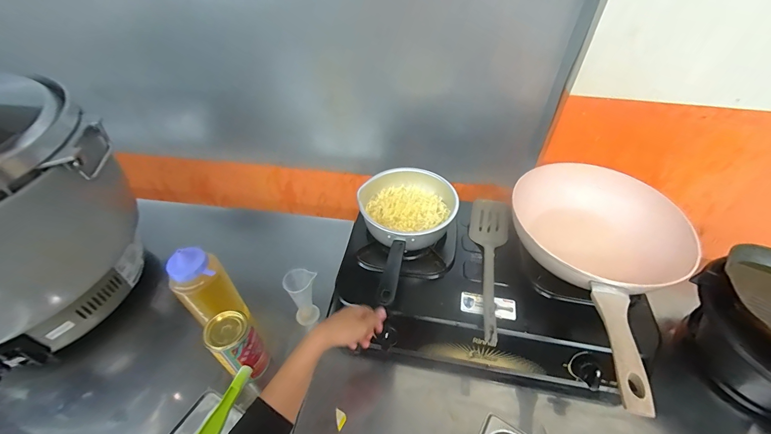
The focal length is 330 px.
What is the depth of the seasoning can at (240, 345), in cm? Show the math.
Edge pixels: (212, 317), (262, 375)
True size ≈ 13.4 cm
Size in the image = √((262 − 212)² + (375 − 317)²) = 77 px
Depth = focal length × true size / size in the image = 330 × 13.4 / 77 = 57.4 cm
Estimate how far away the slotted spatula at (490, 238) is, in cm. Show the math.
Edge pixels: (502, 202), (487, 345)
True size ≈ 28.3 cm
Size in the image = √((502 − 487)² + (345 − 202)²) = 144 px
Depth = focal length × true size / size in the image = 330 × 28.3 / 144 = 64.9 cm
